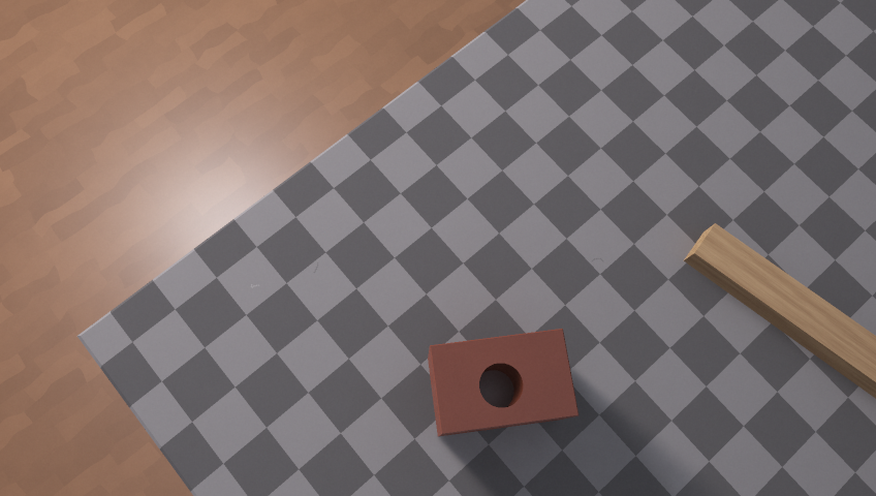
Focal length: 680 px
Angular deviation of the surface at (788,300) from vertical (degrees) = 90 degrees
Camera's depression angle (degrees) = 74 degrees
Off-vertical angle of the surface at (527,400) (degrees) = 89 degrees
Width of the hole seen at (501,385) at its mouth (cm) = 2.1 cm
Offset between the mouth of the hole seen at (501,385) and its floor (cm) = 3.2 cm
